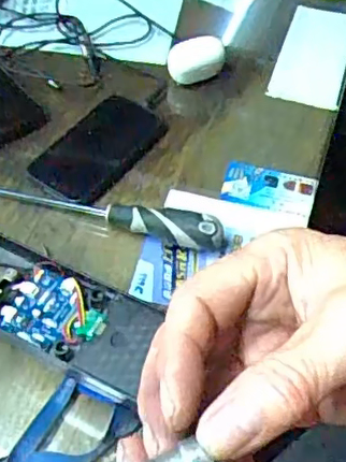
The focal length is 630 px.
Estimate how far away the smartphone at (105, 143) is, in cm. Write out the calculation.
Opposite edges: (52, 191), (147, 108)
Actual size across the line of sight ≈ 13.0 cm
Apparent size = √((147 - 52)² + (191 - 108)²) = 126 px
Depth = focal length × actual size / apparent size = 630 × 13.0 / 126 = 65.0 cm
